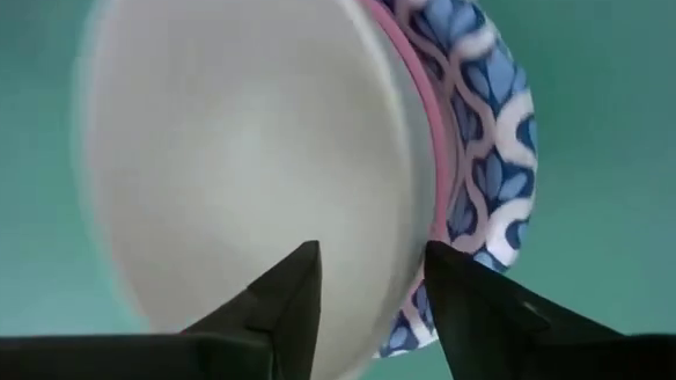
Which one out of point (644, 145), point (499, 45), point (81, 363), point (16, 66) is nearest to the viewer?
point (81, 363)

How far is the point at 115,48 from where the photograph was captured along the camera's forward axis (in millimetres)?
148

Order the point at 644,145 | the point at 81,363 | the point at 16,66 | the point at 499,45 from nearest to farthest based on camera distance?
1. the point at 81,363
2. the point at 499,45
3. the point at 644,145
4. the point at 16,66

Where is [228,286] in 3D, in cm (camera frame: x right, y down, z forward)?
(-4.8, 4.2, 16.4)

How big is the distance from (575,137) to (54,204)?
397mm

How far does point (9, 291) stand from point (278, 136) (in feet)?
1.435

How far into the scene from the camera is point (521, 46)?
6.64 inches

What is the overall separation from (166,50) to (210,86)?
0.021 metres

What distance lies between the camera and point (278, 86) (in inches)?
5.95

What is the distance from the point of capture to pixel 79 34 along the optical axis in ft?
0.868

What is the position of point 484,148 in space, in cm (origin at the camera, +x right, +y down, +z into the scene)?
(5.4, -1.5, 13.8)

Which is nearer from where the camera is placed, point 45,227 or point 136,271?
point 136,271

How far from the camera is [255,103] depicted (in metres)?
0.158

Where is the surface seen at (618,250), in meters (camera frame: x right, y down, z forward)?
(0.131, 0.028, 0.173)

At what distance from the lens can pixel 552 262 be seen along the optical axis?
0.186m

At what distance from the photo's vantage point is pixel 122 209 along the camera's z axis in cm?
16.6

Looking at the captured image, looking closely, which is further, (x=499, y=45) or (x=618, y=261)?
(x=618, y=261)

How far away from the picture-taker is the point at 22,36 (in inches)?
11.28

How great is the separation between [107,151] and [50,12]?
187 millimetres

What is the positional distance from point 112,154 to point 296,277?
0.128 m

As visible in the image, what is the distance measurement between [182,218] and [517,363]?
0.150 meters

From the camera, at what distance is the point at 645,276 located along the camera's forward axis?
171 millimetres

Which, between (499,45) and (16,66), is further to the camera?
(16,66)
